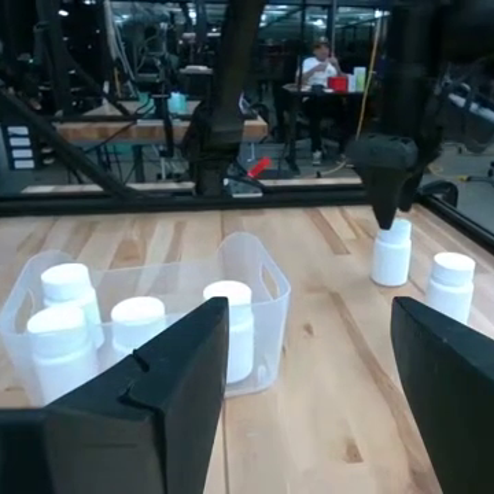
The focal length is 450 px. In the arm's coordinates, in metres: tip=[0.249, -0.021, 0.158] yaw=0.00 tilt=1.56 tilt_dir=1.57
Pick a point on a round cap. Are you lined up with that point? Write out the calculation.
Round cap: pixel (452, 265)
Going straight down, the gripper lands: below the picture
Error right in the picture ≈ 0.142 m
Error up in the picture ≈ 0.268 m
Picture right, in the arm's axes = (cos(yaw), sin(yaw)) = (cos(0.00), sin(0.00)) = (1.000, 0.000)
Picture up, in the arm's axes = (-sin(yaw), cos(yaw)) = (0.000, 1.000)
Move = error right × picture right + error up × picture up = 0.142 × (1.000, 0.000) + 0.268 × (0.000, 1.000) = (0.142, 0.268) m
New position = tip + move = (0.249, -0.021) + (0.142, 0.268) = (0.391, 0.247) m
Length of the move = √(0.142² + 0.268²) = 0.303 m
Lined up (within 0.02 m)? 0.303 ≥ 0.02, so no
